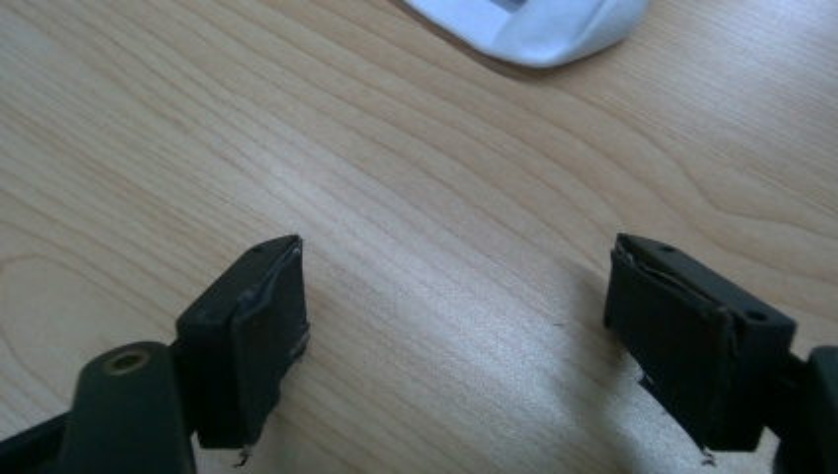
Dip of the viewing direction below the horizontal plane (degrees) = 66
